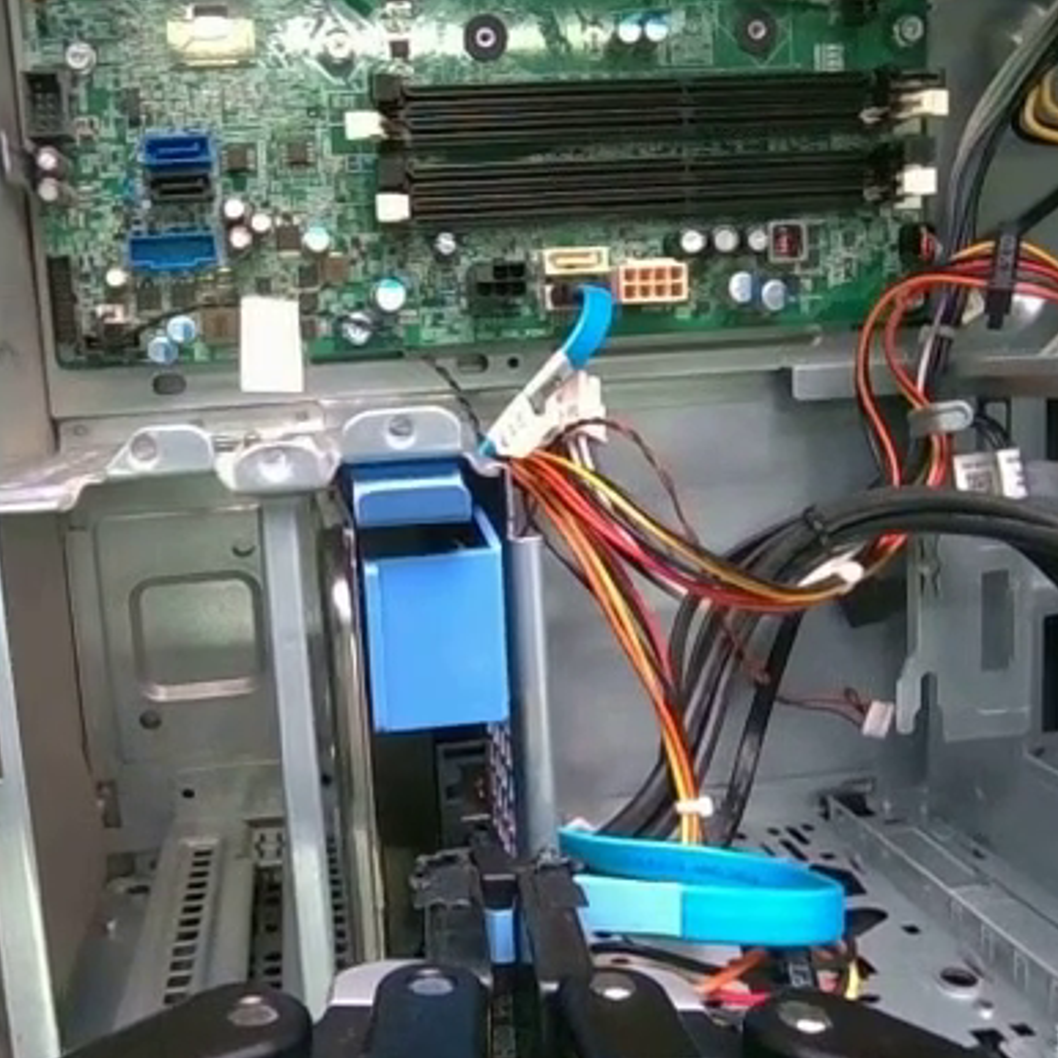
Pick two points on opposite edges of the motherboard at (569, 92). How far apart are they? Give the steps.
Real size ≈ 23.9 cm
Opposite edges: (23, 106), (927, 84)
Size in the image = √((927 − 23)² + (106 − 84)²) = 904 px
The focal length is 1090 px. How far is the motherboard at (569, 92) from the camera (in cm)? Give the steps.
Depth = focal length × real size / size in the image = 1090 × 23.9 / 904 = 28.8 cm
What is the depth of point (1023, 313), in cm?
28.5
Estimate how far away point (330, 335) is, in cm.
29.5
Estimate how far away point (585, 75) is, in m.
0.293
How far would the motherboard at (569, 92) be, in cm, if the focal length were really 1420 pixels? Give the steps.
Depth = focal length × real size / size in the image = 1420 × 23.9 / 904 = 37.5 cm
